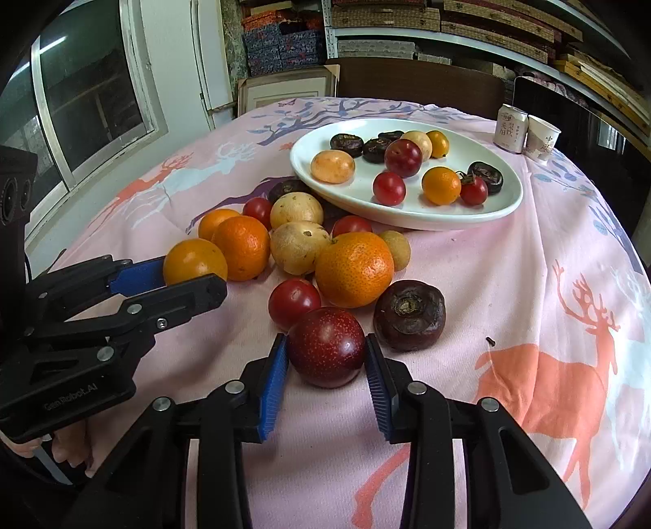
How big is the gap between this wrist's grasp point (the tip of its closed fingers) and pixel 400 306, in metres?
0.044

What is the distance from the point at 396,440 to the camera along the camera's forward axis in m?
0.064

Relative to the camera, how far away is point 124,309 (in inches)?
3.02

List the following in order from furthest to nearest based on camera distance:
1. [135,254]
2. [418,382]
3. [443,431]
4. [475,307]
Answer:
[135,254]
[475,307]
[418,382]
[443,431]

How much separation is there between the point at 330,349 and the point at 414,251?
114 mm

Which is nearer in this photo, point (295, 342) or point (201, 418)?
point (201, 418)

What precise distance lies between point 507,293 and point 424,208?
0.342ft

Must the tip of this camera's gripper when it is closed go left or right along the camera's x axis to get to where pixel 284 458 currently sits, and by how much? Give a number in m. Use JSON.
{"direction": "left", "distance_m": 0.021}

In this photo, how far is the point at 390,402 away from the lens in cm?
7.2

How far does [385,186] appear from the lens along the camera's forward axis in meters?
0.196

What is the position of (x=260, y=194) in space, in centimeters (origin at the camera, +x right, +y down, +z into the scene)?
(-7.3, -9.1, 25.7)

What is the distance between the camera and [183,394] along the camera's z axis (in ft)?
0.386

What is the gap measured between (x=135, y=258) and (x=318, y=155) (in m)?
0.214

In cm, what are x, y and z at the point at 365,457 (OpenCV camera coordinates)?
(1.8, 8.4, 9.4)

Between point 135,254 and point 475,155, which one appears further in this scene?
point 475,155

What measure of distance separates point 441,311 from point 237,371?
0.393 feet

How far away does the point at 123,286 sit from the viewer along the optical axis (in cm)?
11.1

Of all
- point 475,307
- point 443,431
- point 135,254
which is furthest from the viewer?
point 135,254

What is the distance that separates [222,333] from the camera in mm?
148

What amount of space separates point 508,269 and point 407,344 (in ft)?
0.369

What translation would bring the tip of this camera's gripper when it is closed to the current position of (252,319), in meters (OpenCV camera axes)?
(-0.049, -0.010, 0.025)

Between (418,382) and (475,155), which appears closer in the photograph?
(418,382)

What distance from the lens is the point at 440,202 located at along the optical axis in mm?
202

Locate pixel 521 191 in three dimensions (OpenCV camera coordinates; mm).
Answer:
(189, -84, 179)

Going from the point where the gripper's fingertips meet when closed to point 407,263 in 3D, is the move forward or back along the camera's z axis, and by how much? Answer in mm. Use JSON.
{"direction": "forward", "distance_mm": 35}

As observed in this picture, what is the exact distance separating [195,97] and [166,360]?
60.00 inches

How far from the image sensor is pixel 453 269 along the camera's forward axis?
169mm
